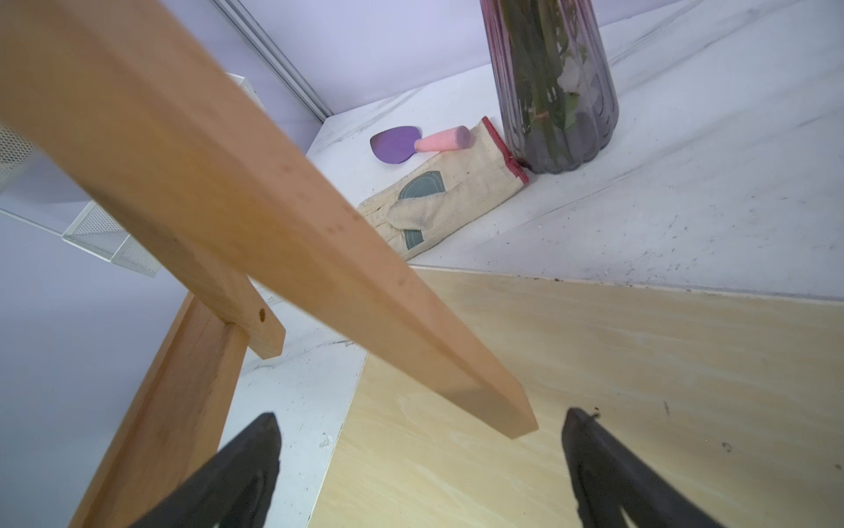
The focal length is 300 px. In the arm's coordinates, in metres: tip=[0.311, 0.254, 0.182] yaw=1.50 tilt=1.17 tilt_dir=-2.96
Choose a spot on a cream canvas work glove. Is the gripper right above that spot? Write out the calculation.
Cream canvas work glove: at (461, 184)
Going straight down, the gripper lands at: (537, 462)
Error right in the image ≈ -0.024 m
Error up in the image ≈ 0.264 m
Image right, in the arm's axes = (cos(yaw), sin(yaw)) = (cos(1.50), sin(1.50)) = (0.071, 0.997)
Image up, in the arm's axes = (-sin(yaw), cos(yaw)) = (-0.997, 0.071)
Move = error right × image right + error up × image up = -0.024 × (0.071, 0.997) + 0.264 × (-0.997, 0.071) = (-0.265, -0.005) m
Goal = tip + move = (0.311, 0.254) + (-0.265, -0.005) = (0.046, 0.249) m
Length of the move = √((-0.265)² + (-0.005)²) = 0.265 m
Lined up (within 0.02 m)? 0.265 ≥ 0.02, so no
